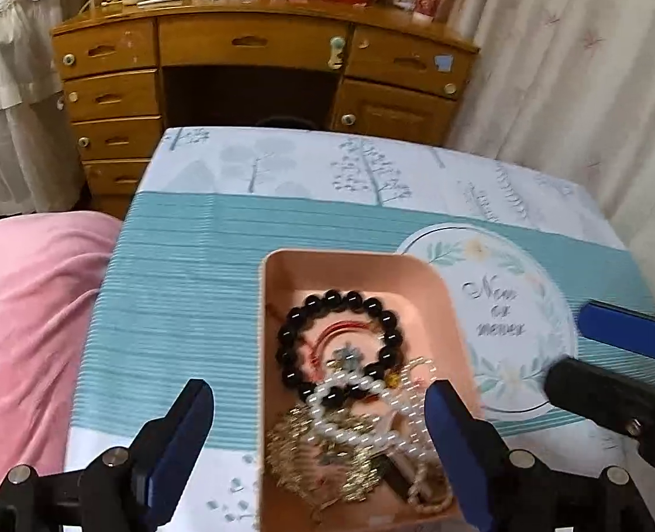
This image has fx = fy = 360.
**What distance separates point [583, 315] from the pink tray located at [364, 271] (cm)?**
15.6

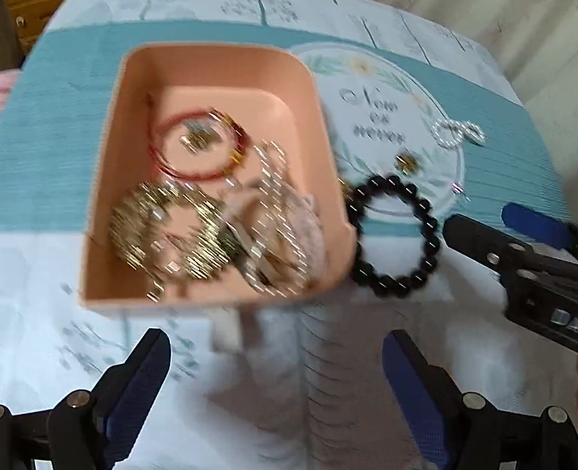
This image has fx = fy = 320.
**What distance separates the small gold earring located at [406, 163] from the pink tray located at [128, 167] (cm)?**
20.9

